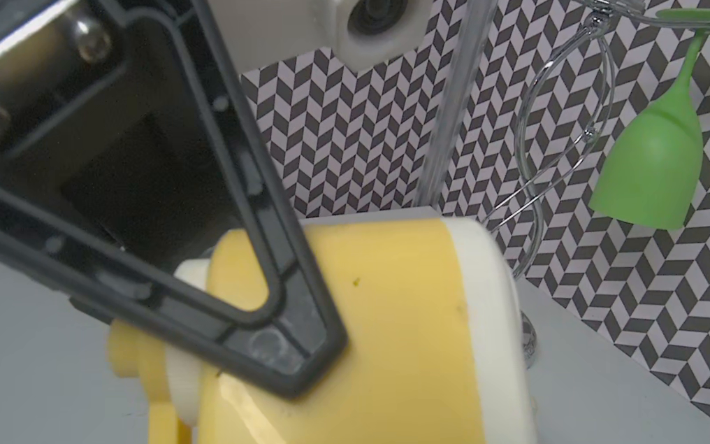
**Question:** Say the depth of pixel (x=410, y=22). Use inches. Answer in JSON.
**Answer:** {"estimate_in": 5.8}

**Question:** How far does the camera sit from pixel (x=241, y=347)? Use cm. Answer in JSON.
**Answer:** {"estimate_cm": 7.2}

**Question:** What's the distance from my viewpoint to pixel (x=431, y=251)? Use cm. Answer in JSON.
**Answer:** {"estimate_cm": 8.5}

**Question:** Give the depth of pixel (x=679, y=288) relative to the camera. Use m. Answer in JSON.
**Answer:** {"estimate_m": 0.552}

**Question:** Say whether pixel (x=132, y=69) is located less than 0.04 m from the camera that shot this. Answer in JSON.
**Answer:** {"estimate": false}

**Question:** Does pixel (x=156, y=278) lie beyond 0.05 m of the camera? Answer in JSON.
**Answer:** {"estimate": true}

